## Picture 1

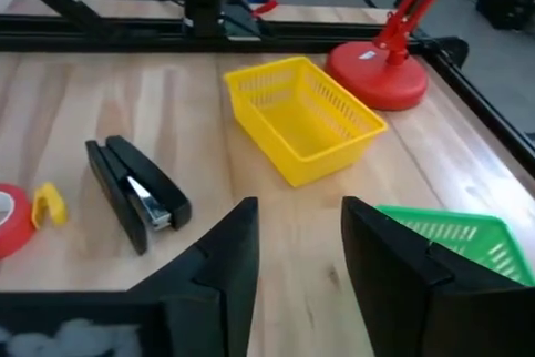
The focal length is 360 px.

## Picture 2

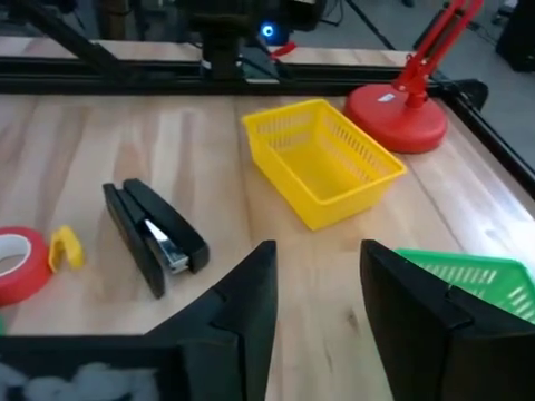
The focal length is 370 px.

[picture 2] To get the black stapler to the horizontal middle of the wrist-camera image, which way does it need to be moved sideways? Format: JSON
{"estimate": "right"}
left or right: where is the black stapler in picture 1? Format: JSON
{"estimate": "left"}
